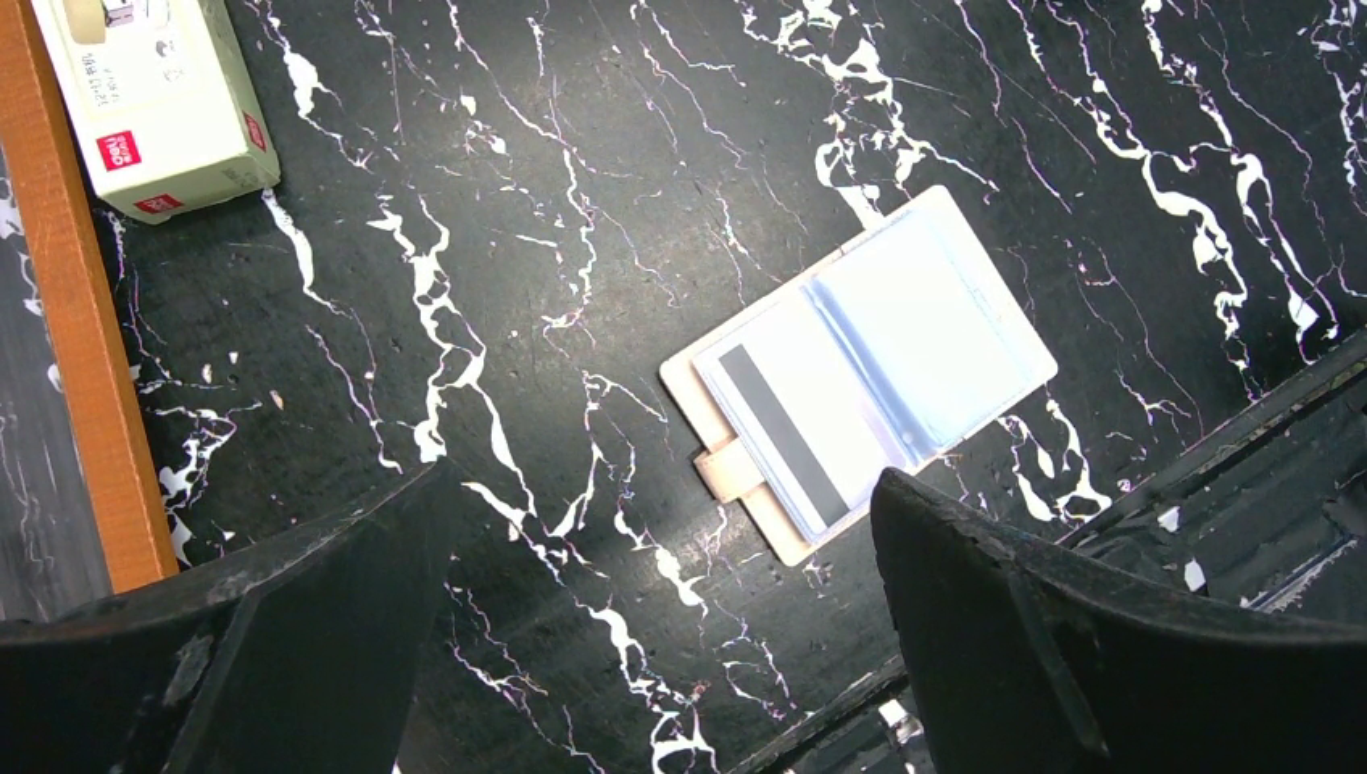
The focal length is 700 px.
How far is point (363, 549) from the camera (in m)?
0.105
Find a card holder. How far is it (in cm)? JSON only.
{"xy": [681, 381], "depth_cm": 29.9}
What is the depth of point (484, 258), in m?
0.295
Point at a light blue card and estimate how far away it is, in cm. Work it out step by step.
Position in the image: (935, 331)
Edges: (811, 270), (934, 455)
Apparent size = sqrt((934 - 811)^2 + (455 - 270)^2) = 222 px
True size ≈ 9.9 cm
Depth = focal length * true size / apparent size = 700 * 9.9 / 222 = 31.2 cm
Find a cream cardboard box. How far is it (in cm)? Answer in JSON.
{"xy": [153, 89], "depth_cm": 24.7}
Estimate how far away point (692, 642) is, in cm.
29.7
